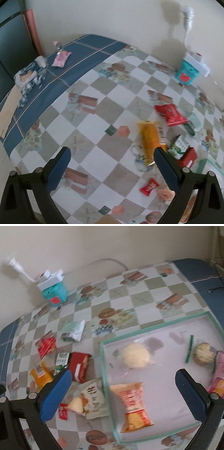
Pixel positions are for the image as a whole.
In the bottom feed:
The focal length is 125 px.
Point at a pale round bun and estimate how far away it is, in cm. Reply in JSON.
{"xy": [136, 355], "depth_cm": 24.0}
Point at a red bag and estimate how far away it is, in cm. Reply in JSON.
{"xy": [46, 345], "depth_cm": 31.2}
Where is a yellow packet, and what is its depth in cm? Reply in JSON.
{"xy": [41, 375], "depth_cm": 26.6}
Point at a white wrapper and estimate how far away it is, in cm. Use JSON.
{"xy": [94, 400], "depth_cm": 23.2}
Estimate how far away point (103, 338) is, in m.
0.33
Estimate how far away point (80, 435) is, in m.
0.20
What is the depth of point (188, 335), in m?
0.28
